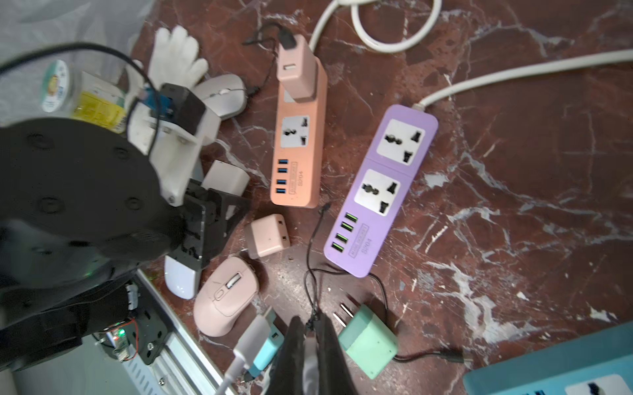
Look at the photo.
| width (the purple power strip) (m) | 0.049 |
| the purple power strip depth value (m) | 0.214 |
